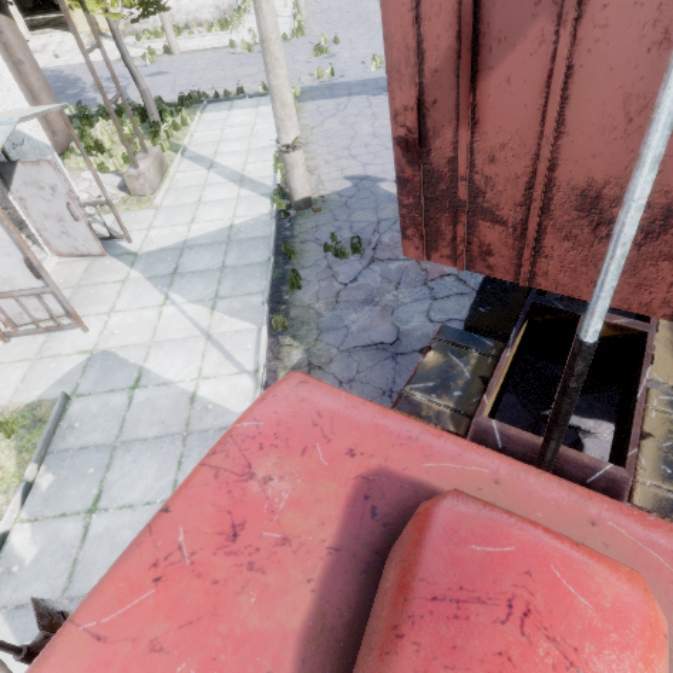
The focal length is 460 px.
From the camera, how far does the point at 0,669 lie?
1859 mm

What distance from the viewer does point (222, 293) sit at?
904 cm

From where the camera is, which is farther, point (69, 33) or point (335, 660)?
point (69, 33)

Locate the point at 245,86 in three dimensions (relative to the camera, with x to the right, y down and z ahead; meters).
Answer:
(-3.65, -10.24, 18.53)

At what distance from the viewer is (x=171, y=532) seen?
1832 mm

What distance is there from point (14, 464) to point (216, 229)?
6.03m

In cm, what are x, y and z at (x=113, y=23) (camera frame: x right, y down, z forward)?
(-673, -955, 1410)

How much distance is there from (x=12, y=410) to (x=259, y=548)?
25.0 ft

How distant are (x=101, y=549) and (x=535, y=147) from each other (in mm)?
6303

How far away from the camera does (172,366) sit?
7840mm

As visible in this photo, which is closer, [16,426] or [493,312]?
[493,312]

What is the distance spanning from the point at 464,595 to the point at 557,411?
6.34 ft

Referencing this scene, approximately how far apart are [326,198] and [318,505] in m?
10.2

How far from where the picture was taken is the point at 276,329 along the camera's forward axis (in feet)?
26.0

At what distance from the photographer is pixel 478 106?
2567 millimetres

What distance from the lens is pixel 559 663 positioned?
1140 millimetres

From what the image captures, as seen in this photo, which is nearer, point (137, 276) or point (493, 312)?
point (493, 312)

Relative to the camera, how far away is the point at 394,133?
2.97m

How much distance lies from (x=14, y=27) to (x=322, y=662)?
47.0 ft

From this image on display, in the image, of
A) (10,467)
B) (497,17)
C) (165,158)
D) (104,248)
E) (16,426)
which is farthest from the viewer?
(165,158)

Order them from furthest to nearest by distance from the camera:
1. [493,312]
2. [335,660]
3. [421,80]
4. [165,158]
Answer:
1. [165,158]
2. [493,312]
3. [421,80]
4. [335,660]

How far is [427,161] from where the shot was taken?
303 centimetres

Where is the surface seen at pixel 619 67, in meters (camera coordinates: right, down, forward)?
(1.39, -1.32, 2.06)
